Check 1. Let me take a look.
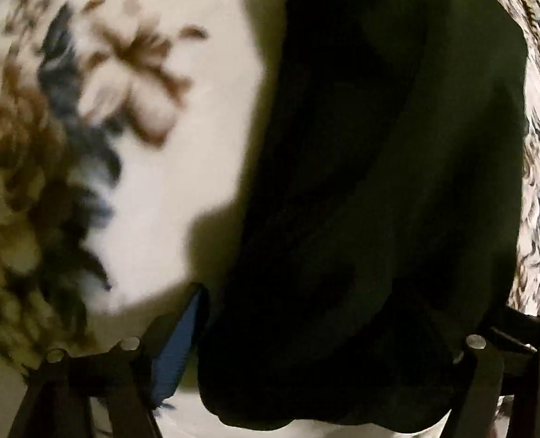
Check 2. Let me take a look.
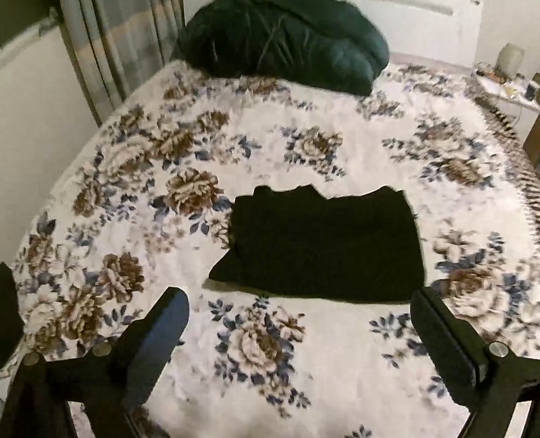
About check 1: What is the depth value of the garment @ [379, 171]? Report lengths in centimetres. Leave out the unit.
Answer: 10.7
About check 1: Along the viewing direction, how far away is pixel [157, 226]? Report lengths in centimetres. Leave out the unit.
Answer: 11.0
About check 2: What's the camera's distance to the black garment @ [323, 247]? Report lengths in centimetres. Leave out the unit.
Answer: 59.6
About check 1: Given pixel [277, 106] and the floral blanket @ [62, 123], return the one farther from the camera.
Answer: pixel [277, 106]
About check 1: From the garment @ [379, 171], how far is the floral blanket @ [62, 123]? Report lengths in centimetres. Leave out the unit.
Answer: 13.1
